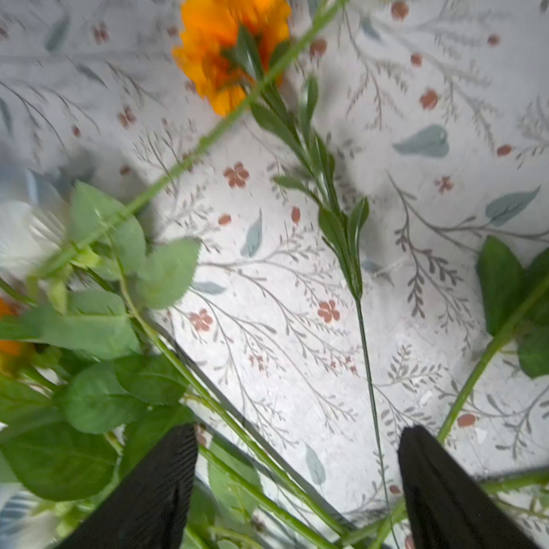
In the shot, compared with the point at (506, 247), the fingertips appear lower.
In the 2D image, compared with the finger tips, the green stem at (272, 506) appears lower.
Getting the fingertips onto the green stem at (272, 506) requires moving 24 mm to the left, 141 mm down and 58 mm forward.
